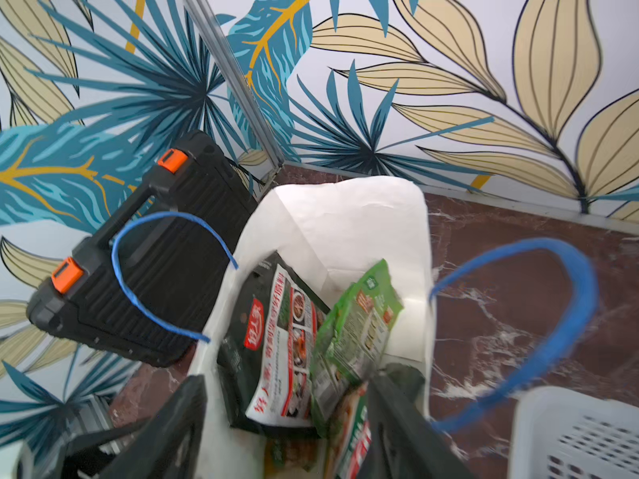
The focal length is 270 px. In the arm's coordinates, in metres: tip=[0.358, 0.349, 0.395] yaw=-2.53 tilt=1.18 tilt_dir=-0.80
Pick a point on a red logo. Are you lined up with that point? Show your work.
Red logo: pixel (255, 330)
Going straight down, the gripper lands at: (388, 452)
Error right in the picture ≈ -0.096 m
Error up in the picture ≈ 0.089 m
Picture right, in the arm's axes = (cos(yaw), sin(yaw)) = (cos(-2.53), sin(-2.53)) = (-0.819, -0.574)
Picture up, in the arm's axes = (-sin(yaw), cos(yaw)) = (0.574, -0.819)
Move = error right · picture right + error up · picture up = -0.096 · (-0.819, -0.574) + 0.089 · (0.574, -0.819) = (0.130, -0.018) m
Target = tip + move = (0.358, 0.349) + (0.130, -0.018) = (0.488, 0.331) m
Length of the move = √(0.130² + (-0.018)²) = 0.131 m
Lined up (within 0.02 m)? 0.131 ≥ 0.02, so no
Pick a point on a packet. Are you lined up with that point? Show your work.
Packet: pixel (279, 311)
Going straight down, the gripper lands at: (388, 452)
Error right in the picture ≈ -0.085 m
Error up in the picture ≈ 0.123 m
Picture right, in the arm's axes = (cos(yaw), sin(yaw)) = (cos(-2.53), sin(-2.53)) = (-0.819, -0.574)
Picture up, in the arm's axes = (-sin(yaw), cos(yaw)) = (0.574, -0.819)
Move = error right · picture right + error up · picture up = -0.085 · (-0.819, -0.574) + 0.123 · (0.574, -0.819) = (0.140, -0.052) m
Target = tip + move = (0.358, 0.349) + (0.140, -0.052) = (0.498, 0.297) m
Length of the move = √(0.140² + (-0.052)²) = 0.149 m
Lined up (within 0.02 m)? 0.149 ≥ 0.02, so no
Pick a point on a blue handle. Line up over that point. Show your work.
Blue handle: pixel (452, 424)
Going straight down, the gripper lands at: (388, 452)
Error right in the picture ≈ 0.087 m
Error up in the picture ≈ 0.026 m
Picture right, in the arm's axes = (cos(yaw), sin(yaw)) = (cos(-2.53), sin(-2.53)) = (-0.819, -0.574)
Picture up, in the arm's axes = (-sin(yaw), cos(yaw)) = (0.574, -0.819)
Move = error right · picture right + error up · picture up = 0.087 · (-0.819, -0.574) + 0.026 · (0.574, -0.819) = (-0.056, -0.071) m
Target = tip + move = (0.358, 0.349) + (-0.056, -0.071) = (0.302, 0.278) m
Length of the move = √((-0.056)² + (-0.071)²) = 0.090 m
Lined up before moving (within 0.02 m)? 0.090 ≥ 0.02, so no
